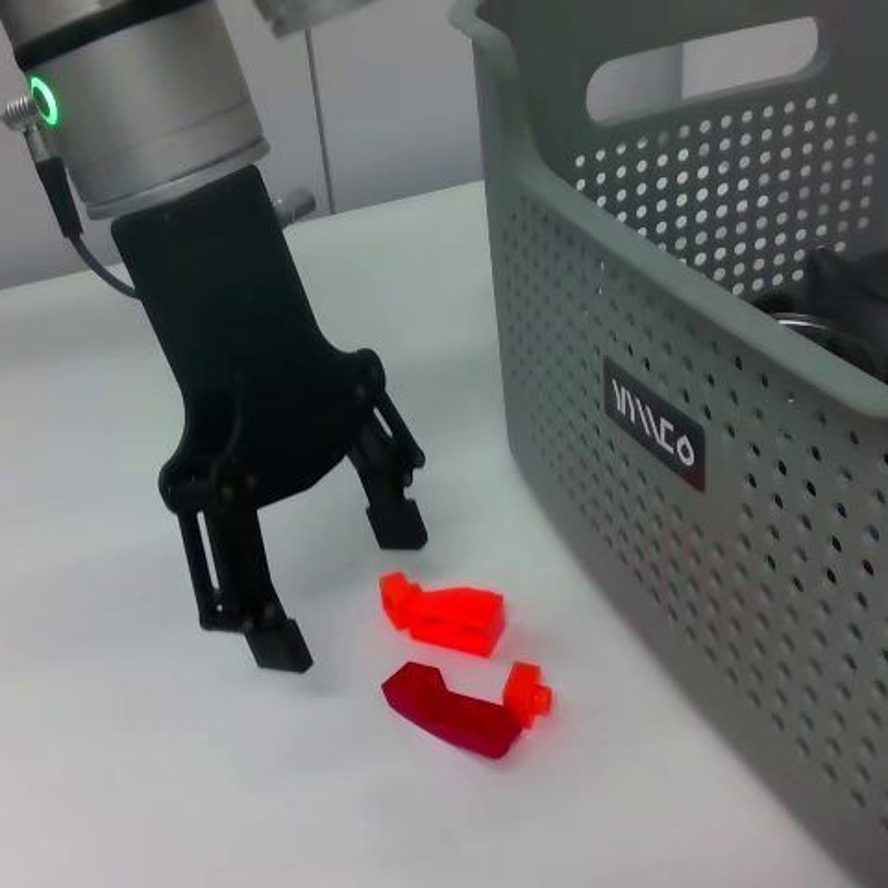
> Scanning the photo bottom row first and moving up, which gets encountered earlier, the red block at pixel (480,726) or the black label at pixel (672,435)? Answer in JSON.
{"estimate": "the red block"}
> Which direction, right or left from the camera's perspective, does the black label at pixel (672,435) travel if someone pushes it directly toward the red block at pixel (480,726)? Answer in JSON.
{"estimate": "left"}
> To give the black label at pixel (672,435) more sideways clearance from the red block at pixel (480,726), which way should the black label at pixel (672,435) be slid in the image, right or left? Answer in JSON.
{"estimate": "right"}
